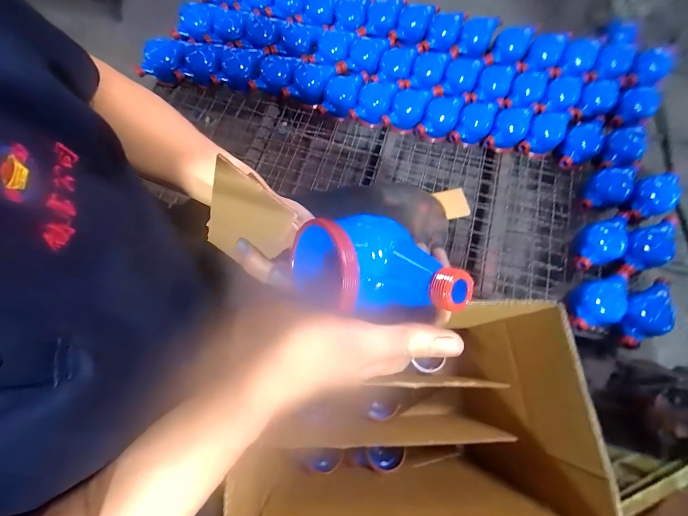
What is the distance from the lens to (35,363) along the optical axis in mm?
174

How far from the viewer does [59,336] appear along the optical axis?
189mm

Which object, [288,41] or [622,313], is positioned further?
[288,41]

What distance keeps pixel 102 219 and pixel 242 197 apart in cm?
9.8

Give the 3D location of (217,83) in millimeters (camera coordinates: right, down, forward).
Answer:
(-317, -438, 816)

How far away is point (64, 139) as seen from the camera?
0.21 m

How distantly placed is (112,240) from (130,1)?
125.5 centimetres

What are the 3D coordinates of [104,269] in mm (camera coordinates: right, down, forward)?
(-169, 8, 230)

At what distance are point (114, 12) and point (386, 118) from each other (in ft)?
3.29

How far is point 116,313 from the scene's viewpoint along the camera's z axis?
0.23 metres

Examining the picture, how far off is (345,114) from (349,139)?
0.06 m

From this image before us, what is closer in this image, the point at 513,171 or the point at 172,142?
the point at 172,142

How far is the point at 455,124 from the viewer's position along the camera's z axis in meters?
0.77

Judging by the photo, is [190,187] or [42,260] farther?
[190,187]

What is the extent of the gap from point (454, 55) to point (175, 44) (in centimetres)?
68.9

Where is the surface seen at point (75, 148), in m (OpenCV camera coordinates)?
(-0.178, -0.072, 0.215)

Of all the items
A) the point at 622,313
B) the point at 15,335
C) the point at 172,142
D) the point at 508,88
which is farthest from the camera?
the point at 508,88

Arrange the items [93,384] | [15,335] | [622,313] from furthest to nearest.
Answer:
[622,313], [93,384], [15,335]

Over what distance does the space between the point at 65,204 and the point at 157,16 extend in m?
1.24

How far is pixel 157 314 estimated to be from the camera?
0.898ft

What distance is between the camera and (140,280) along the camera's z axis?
0.26 metres

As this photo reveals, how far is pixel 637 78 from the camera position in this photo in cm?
74.6

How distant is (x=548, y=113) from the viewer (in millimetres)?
761
